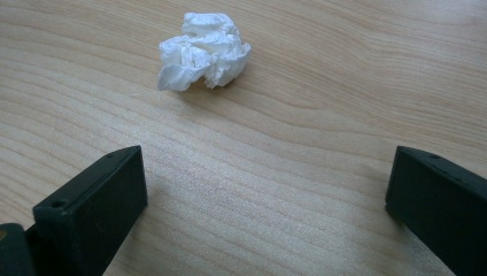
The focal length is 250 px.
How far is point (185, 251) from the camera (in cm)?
9.0
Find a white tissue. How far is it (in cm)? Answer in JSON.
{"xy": [207, 53], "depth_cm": 10.0}
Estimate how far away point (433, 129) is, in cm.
11.0
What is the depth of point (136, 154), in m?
0.076
